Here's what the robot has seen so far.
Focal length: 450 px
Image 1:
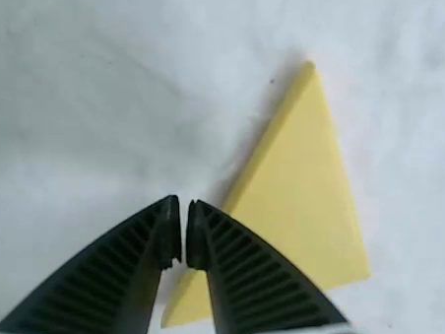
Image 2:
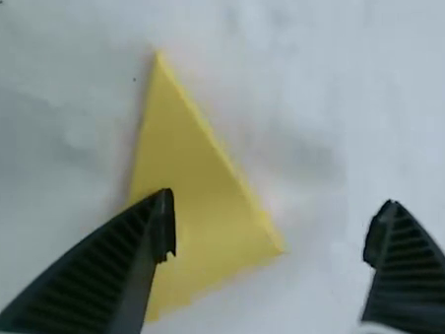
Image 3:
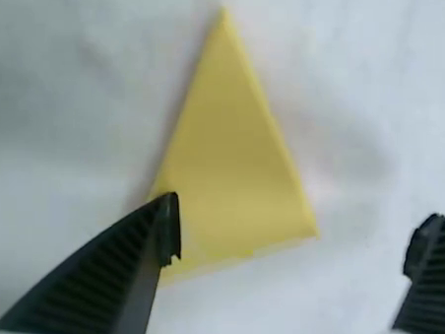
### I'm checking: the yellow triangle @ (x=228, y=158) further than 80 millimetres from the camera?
Yes.

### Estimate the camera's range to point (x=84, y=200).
141 millimetres.

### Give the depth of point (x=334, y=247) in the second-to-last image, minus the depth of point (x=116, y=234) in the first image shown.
43 millimetres.

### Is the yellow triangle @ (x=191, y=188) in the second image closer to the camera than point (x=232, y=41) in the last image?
No.

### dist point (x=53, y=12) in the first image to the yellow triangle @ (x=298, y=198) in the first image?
85 millimetres.

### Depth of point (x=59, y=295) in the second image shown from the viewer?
90 millimetres.

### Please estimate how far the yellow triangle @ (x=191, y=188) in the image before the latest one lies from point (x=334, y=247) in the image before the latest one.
52 millimetres.

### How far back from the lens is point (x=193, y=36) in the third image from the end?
117 millimetres.

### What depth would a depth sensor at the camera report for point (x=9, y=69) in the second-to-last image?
121 millimetres.

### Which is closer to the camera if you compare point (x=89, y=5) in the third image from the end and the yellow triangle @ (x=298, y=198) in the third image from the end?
Point (x=89, y=5) in the third image from the end.

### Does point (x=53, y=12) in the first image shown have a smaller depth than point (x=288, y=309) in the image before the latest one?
Yes.

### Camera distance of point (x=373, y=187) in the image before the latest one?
142 millimetres.

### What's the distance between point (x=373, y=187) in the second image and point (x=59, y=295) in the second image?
97 millimetres.

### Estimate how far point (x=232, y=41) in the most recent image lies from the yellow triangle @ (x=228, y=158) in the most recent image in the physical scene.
32 millimetres.

